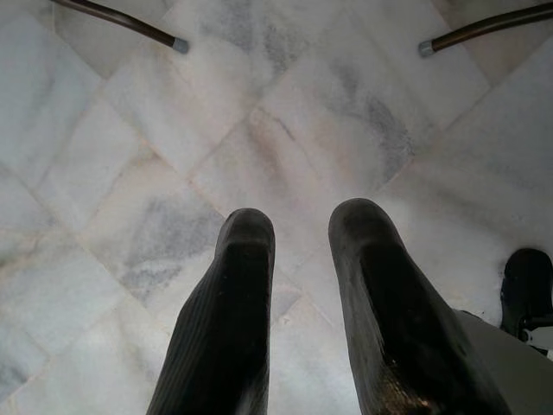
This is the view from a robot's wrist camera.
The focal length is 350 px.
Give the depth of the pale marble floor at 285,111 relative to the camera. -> About 66.3 cm
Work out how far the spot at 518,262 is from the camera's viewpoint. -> About 58.4 cm
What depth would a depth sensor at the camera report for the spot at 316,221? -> About 65.1 cm
